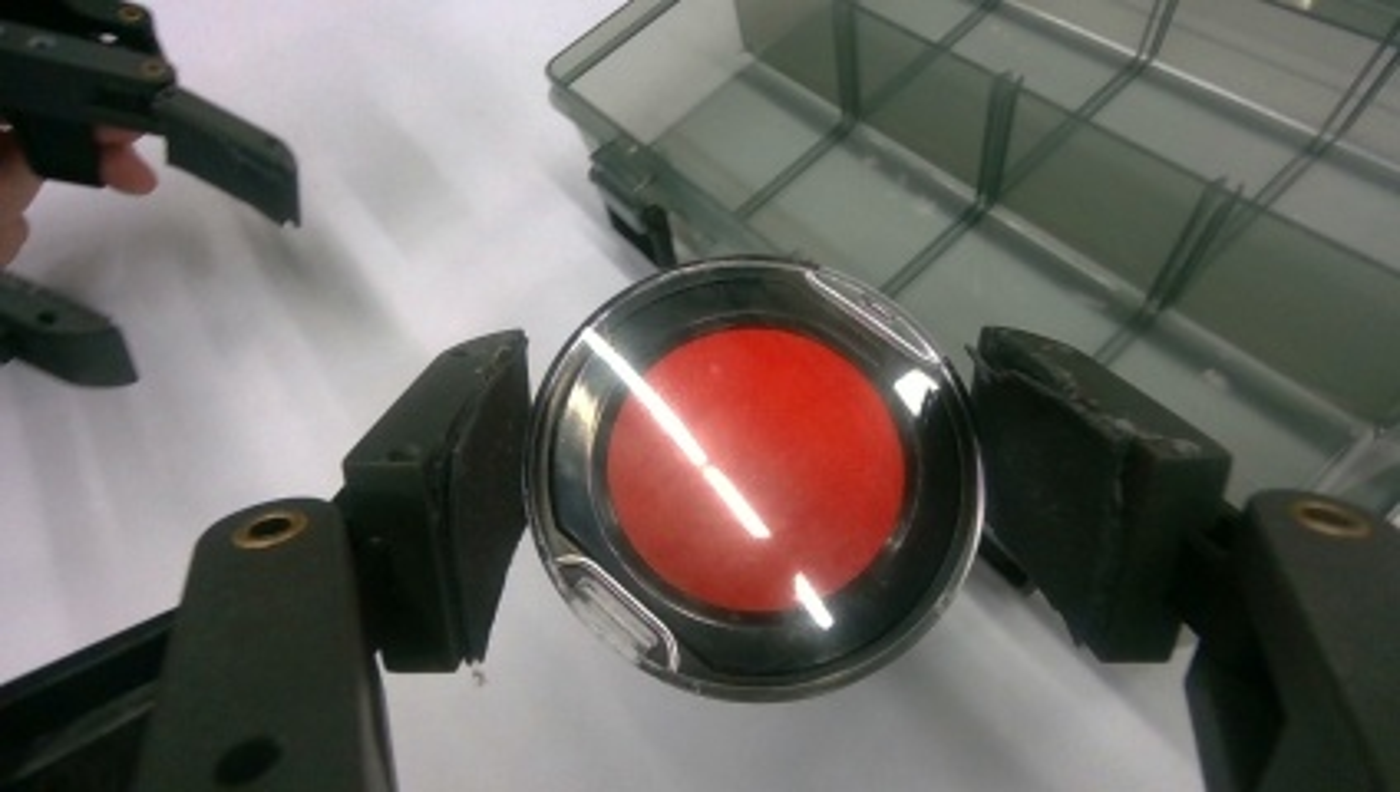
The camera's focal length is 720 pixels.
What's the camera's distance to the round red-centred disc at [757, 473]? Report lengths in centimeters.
around 8.5 centimeters
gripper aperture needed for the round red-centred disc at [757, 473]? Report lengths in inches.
around 1.4 inches
